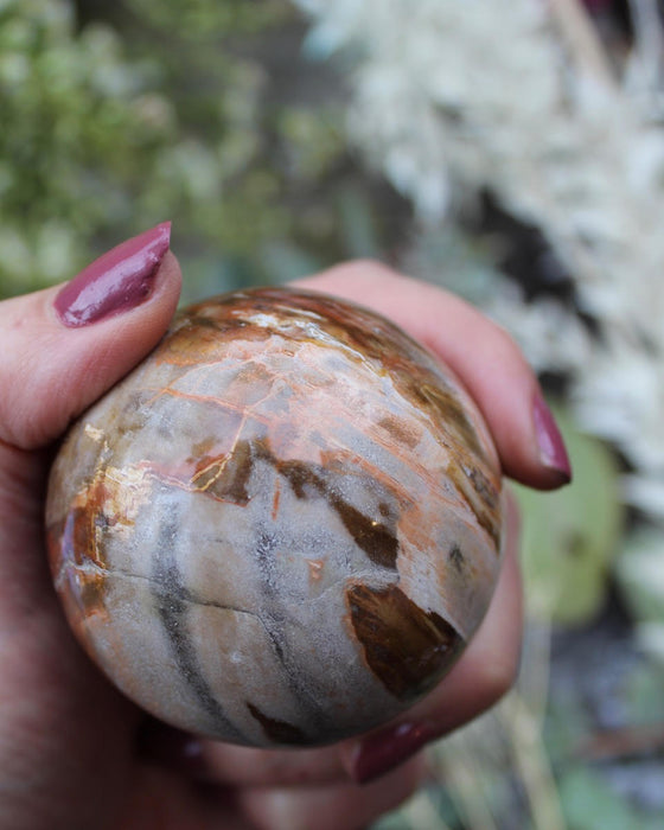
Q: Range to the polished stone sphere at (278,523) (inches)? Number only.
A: 6.4
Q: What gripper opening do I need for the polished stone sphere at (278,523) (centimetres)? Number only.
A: 6.1
